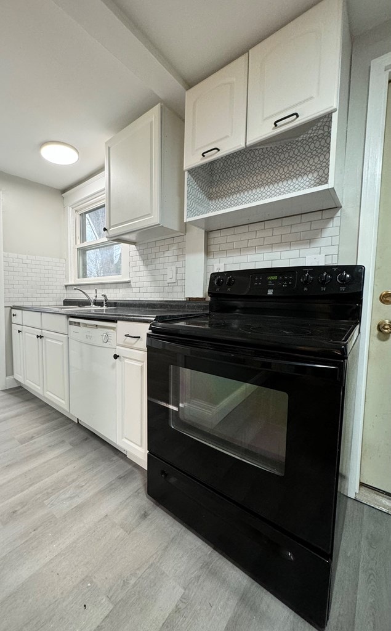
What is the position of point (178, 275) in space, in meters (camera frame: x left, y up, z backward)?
(0.14, 0.32, -2.02)

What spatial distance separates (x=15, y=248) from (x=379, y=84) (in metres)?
3.36

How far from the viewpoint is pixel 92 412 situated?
164 cm

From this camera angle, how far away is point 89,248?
3.02 metres

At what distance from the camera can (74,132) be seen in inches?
80.8

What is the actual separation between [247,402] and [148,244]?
5.84ft

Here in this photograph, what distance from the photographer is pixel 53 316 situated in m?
1.93

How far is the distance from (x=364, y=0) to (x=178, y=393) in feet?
6.21

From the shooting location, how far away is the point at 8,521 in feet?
3.73

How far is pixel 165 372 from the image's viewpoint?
1081 millimetres

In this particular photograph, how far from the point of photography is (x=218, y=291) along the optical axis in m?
1.53

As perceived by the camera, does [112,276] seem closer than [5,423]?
No

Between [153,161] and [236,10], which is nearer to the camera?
[236,10]

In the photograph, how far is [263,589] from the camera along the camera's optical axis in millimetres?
893

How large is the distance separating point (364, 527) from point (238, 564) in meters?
0.64

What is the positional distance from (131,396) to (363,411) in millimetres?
1248

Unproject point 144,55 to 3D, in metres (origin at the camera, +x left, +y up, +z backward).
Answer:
(0.27, 1.38, -1.32)

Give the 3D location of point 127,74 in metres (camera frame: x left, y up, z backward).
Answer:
(0.41, 1.47, -1.52)

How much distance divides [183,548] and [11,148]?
127 inches

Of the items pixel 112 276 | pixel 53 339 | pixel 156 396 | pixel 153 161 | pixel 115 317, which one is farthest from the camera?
pixel 112 276

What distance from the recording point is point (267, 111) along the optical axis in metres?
1.19

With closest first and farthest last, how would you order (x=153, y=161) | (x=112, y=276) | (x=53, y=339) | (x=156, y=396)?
1. (x=156, y=396)
2. (x=153, y=161)
3. (x=53, y=339)
4. (x=112, y=276)
